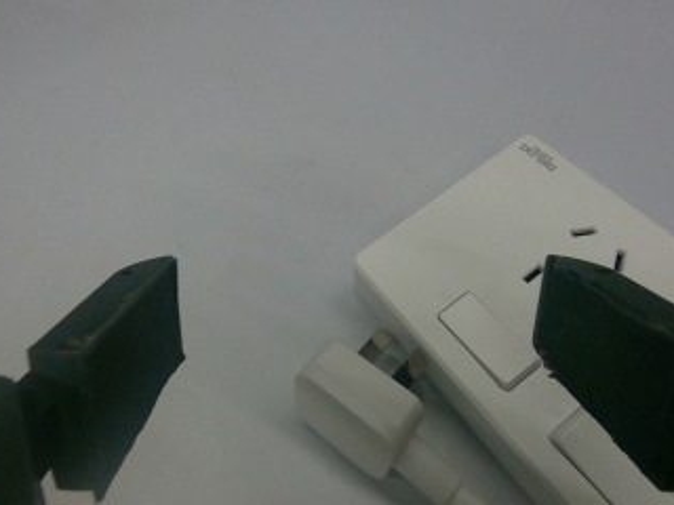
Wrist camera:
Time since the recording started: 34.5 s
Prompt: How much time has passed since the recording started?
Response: 34.5 s

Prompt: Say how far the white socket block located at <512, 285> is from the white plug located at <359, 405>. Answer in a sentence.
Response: Taking depth into account, the white socket block located at <512, 285> and the white plug located at <359, 405> are 0.063 m apart.

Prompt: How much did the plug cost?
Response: The photo doesn't show what the plug cost, so I can't tell.

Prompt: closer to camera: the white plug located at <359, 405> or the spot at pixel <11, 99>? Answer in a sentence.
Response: Looking at the white plug located at <359, 405> and the spot at pixel <11, 99>, the camera sits closer to the white plug located at <359, 405>.

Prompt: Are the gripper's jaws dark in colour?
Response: Yes, the gripper's jaws are dark.

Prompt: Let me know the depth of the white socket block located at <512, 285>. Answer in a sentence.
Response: The distance between the lens and the white socket block located at <512, 285> is 0.148 m.

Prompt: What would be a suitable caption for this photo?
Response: A white plug lies beside a white socket block, with dark gripper jaws on either side.

